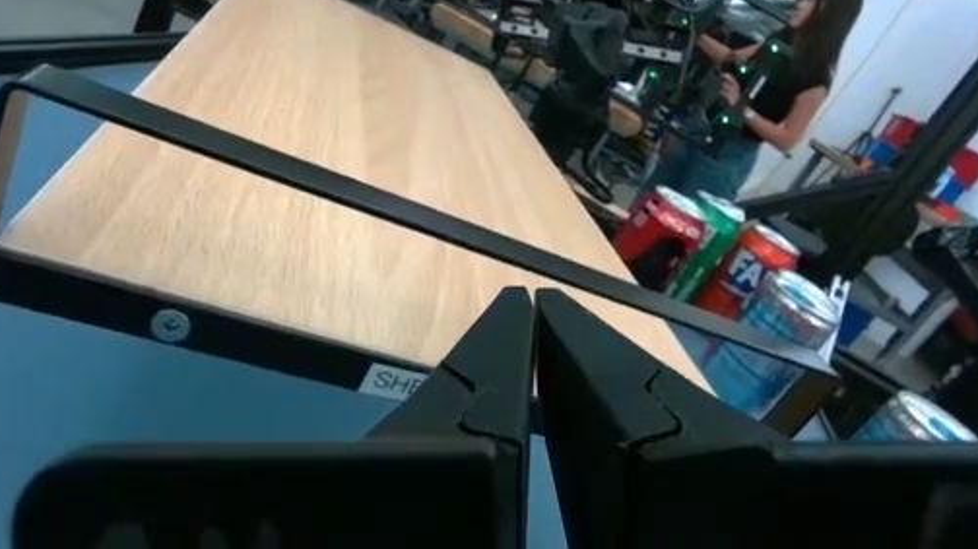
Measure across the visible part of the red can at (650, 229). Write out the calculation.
Actual size ~ 6.7 cm
Opposite edges: (631, 212), (685, 259)
Size in the image = sqrt((685 - 631)**2 + (259 - 212)**2) = 72 px
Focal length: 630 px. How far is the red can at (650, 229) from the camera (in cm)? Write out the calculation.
Distance = focal length * actual size / size in the image = 630 * 6.7 / 72 = 58.6 cm
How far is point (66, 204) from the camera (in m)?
0.13
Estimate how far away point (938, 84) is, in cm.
414.3
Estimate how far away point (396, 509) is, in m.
0.04
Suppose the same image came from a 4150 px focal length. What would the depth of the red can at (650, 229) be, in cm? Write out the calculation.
Distance = focal length * actual size / size in the image = 4150 * 6.7 / 72 = 386.2 cm
